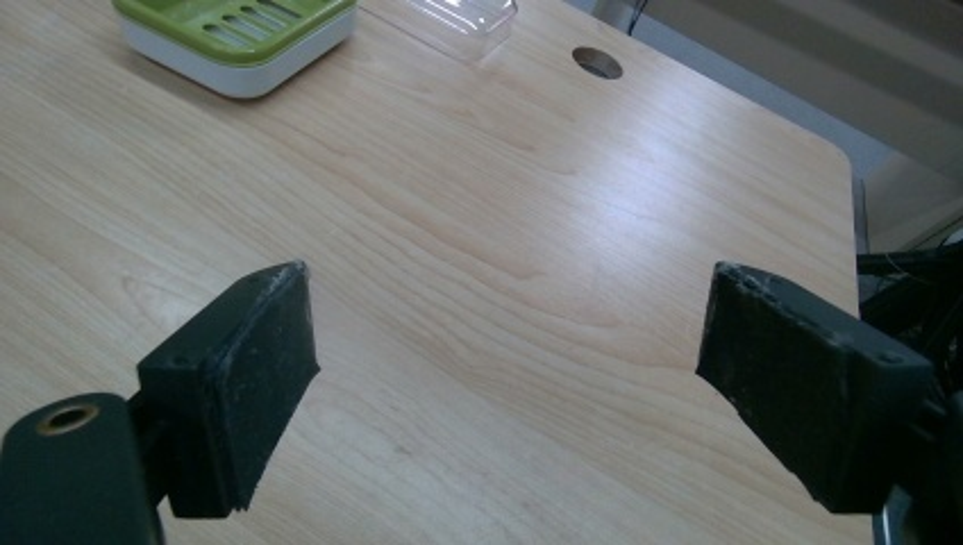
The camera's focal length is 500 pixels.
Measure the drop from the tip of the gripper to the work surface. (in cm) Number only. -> 11.4
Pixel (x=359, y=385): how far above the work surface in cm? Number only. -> 0.0
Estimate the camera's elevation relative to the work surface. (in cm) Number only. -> 20.2
